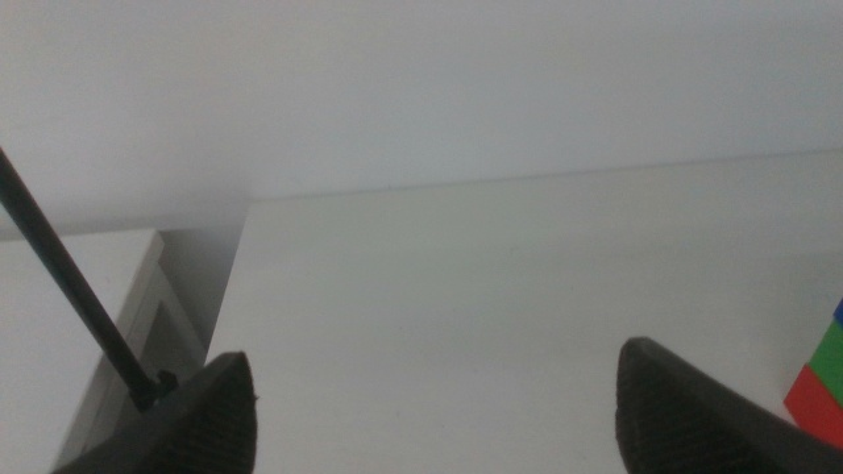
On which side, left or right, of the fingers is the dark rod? Pretty sure it's left.
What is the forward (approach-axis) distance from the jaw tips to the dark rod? 28.7 cm more.
